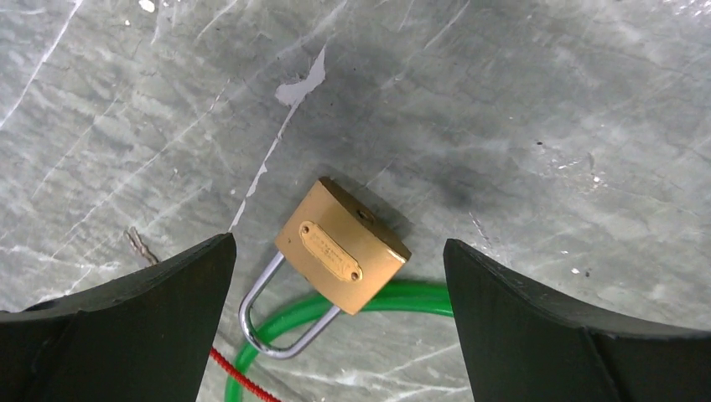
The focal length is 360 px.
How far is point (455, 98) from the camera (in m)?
0.150
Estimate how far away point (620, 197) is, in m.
0.147
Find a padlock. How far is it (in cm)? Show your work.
Location: (344, 250)
Edge pixels: (277, 246), (351, 314)
Span in pixels = √((351 − 277)² + (314 − 246)²) = 100 px
Real span ≈ 5.1 cm
Distance = focal length × real span / span in pixels = 360 × 5.1 / 100 = 18.4 cm
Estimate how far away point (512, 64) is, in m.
0.139
